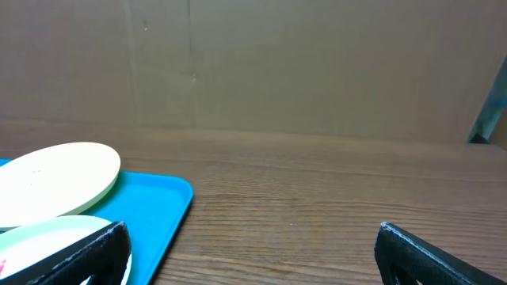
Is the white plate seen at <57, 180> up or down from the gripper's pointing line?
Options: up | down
down
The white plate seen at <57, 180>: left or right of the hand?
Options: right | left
left
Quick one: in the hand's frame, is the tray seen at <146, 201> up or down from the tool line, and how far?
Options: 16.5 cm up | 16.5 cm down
16.5 cm down
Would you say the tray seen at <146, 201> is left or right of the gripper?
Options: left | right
left
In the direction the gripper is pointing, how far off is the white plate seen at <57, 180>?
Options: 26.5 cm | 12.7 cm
26.5 cm
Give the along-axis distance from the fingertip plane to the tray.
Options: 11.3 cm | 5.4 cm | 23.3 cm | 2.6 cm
23.3 cm
